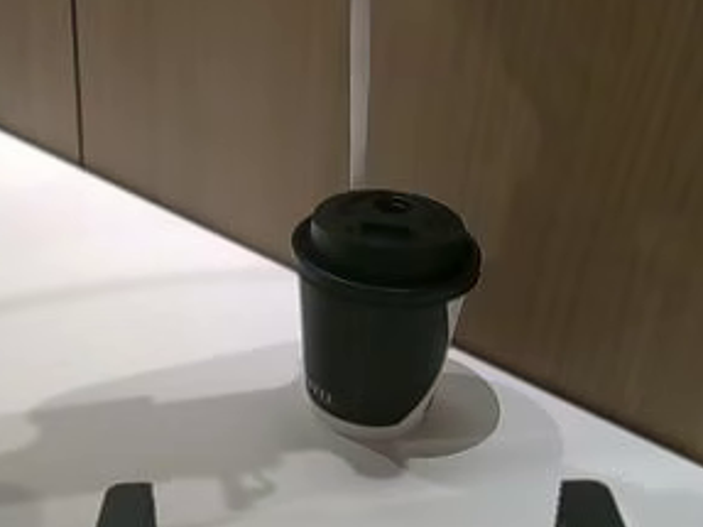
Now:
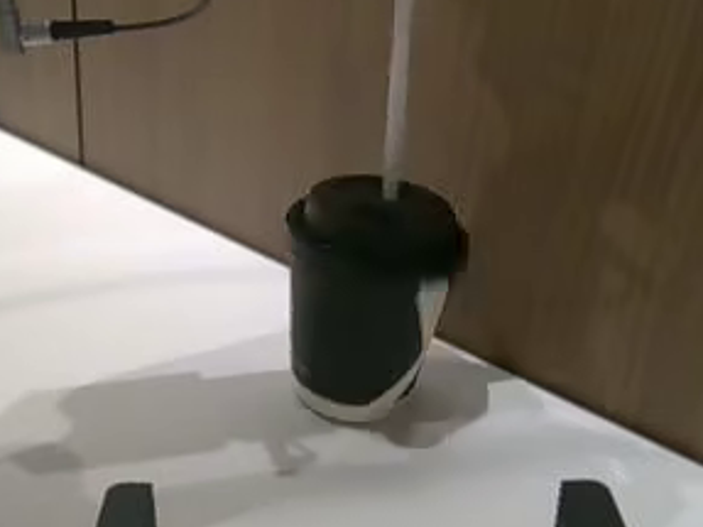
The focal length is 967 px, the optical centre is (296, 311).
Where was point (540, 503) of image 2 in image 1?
[540, 506]
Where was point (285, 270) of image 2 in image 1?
[293, 277]
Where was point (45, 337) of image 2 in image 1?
[46, 338]
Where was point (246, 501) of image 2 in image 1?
[247, 503]
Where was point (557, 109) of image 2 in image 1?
[558, 111]
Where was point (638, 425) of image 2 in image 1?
[638, 427]
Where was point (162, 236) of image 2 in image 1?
[163, 238]
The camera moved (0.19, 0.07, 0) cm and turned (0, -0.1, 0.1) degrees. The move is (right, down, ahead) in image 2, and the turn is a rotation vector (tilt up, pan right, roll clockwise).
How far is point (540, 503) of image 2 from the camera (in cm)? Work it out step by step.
In image 1: (540, 506)
Lens distortion: small
With the camera's turn undone = (540, 506) rotated by (0, 0.1, -0.1) degrees = (542, 506)
Parallax in y = 506 − 503 = 3 px, too small to triangulate
Depth by eye ≈ 45.0 cm
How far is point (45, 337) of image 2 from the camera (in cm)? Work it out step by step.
In image 1: (46, 338)
Lens distortion: small
With the camera's turn undone = (46, 338) rotated by (0, 0.1, -0.1) degrees = (48, 338)
Parallax in x = 48 − 45 = 3 px, too small to triangulate
Depth by eye ≈ 54.1 cm
